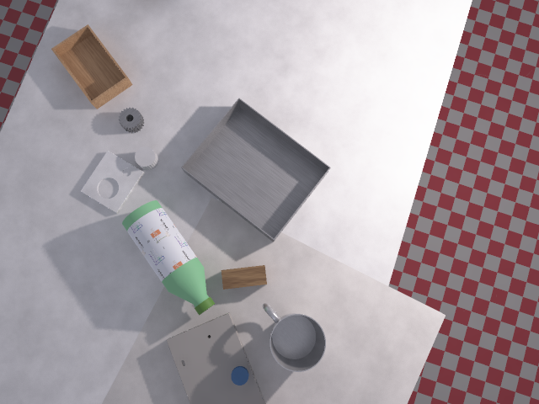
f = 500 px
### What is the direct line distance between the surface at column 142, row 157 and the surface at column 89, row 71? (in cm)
19 cm

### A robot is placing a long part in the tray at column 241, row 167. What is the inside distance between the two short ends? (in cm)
19 cm

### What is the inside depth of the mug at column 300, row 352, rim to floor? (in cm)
9 cm

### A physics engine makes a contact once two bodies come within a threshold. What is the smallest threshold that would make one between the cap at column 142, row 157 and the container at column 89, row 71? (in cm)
11 cm

